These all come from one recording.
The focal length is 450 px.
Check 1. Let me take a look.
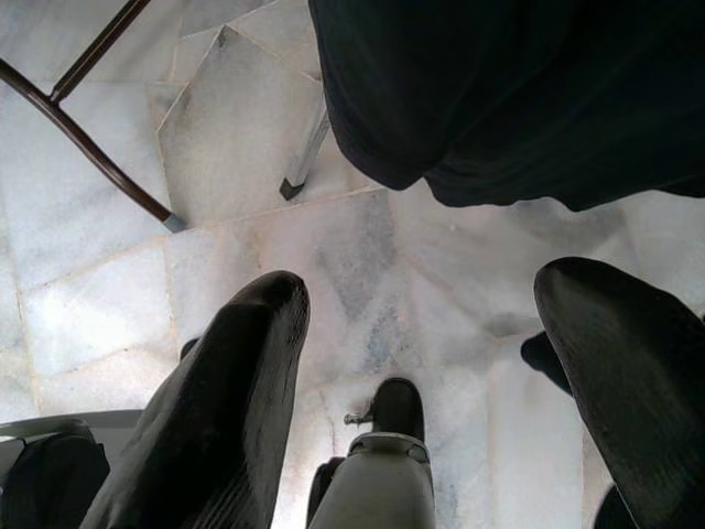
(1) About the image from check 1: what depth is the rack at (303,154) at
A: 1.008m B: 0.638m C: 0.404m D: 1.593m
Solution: B: 0.638m
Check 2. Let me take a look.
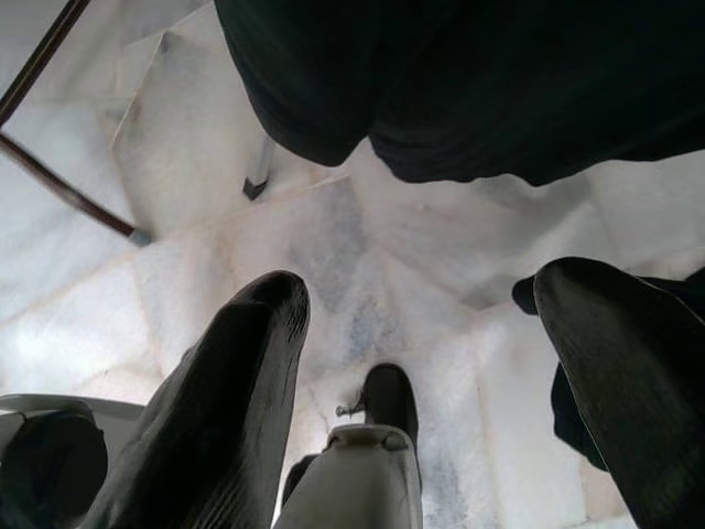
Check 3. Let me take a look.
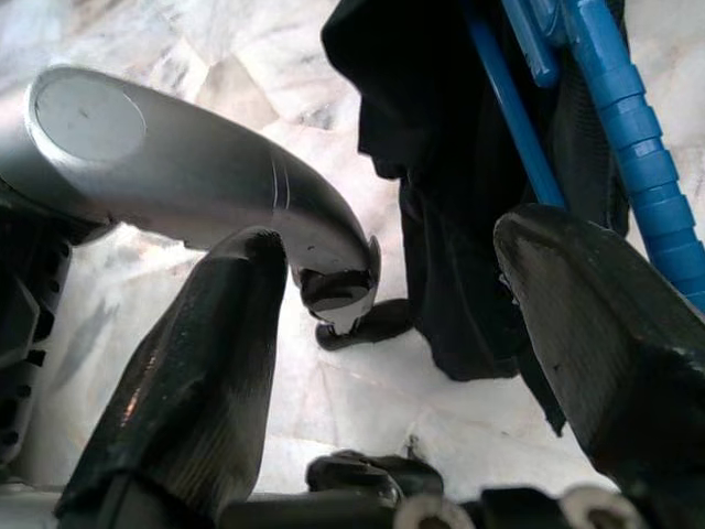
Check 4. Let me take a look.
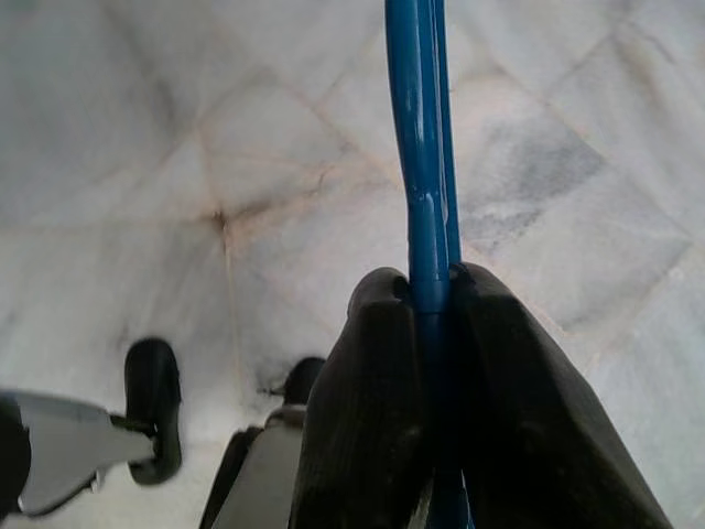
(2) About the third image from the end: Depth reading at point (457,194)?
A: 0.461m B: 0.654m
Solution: B: 0.654m
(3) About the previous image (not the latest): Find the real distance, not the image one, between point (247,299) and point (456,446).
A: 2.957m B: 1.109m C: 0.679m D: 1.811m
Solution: C: 0.679m
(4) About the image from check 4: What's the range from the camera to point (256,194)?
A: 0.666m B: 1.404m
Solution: A: 0.666m
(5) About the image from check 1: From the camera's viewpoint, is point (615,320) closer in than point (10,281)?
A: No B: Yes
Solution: B: Yes
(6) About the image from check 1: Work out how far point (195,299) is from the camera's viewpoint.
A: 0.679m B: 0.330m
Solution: A: 0.679m
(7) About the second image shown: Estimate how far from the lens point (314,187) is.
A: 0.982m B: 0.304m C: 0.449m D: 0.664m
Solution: D: 0.664m
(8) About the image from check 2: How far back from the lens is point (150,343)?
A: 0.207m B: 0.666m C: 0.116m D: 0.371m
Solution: B: 0.666m
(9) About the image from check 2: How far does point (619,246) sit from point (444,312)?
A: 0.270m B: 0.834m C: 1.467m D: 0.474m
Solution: A: 0.270m
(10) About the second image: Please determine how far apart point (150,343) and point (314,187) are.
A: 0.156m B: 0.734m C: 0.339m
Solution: C: 0.339m
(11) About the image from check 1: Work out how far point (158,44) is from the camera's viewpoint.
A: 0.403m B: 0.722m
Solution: B: 0.722m
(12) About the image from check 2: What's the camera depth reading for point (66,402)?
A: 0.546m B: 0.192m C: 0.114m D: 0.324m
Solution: D: 0.324m
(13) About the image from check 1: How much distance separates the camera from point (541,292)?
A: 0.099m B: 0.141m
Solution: A: 0.099m
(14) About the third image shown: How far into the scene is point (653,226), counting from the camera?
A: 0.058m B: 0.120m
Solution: B: 0.120m
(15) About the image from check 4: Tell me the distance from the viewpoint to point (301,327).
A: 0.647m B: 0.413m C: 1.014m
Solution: A: 0.647m
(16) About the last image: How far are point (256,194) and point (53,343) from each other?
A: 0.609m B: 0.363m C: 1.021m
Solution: B: 0.363m
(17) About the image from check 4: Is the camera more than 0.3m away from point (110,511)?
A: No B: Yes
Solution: B: Yes
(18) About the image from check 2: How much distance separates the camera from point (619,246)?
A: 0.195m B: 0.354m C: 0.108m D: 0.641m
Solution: D: 0.641m
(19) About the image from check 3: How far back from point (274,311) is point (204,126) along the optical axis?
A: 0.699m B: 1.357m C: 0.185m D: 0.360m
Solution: C: 0.185m
